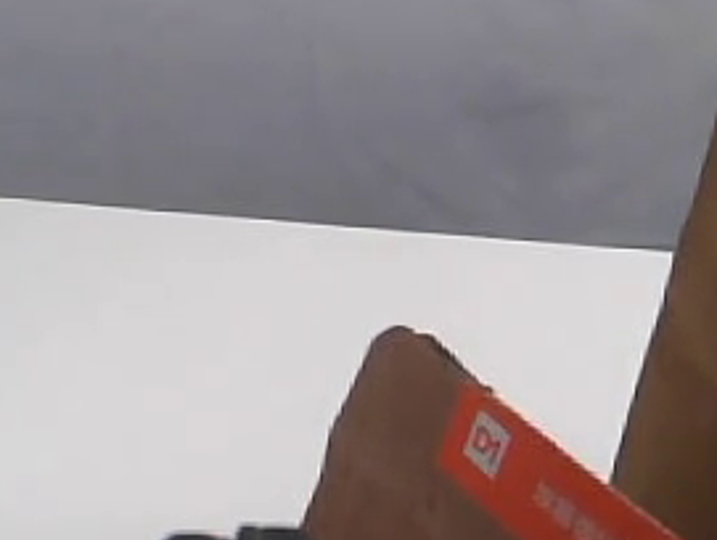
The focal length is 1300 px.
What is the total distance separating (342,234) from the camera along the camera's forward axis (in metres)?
0.67

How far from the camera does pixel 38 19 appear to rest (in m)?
0.82

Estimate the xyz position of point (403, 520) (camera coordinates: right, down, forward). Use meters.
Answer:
(0.009, 0.050, 0.259)

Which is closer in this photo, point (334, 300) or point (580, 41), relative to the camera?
point (334, 300)

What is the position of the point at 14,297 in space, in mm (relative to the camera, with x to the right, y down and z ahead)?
(-154, 12, 573)

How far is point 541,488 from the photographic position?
0.22 meters

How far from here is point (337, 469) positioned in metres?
0.28

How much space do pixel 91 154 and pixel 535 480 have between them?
0.68 metres

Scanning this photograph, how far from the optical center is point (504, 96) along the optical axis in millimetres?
852

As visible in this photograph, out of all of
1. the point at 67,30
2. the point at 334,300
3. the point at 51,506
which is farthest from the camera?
the point at 67,30

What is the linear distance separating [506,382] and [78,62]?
41.5cm

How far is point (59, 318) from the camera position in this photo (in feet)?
1.84

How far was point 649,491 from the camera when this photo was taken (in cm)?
28.3

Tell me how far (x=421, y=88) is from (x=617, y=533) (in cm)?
65.4

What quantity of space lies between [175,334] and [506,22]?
1.209 feet

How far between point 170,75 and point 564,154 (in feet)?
0.86

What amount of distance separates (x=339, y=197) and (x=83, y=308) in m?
0.33

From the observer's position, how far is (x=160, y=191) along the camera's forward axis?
2.869 feet

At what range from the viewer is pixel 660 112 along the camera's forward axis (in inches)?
33.89

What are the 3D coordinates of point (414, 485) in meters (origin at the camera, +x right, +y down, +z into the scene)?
(0.011, 0.042, 0.256)

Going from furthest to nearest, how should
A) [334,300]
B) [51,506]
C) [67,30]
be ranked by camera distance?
1. [67,30]
2. [334,300]
3. [51,506]

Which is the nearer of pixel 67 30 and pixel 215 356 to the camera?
pixel 215 356
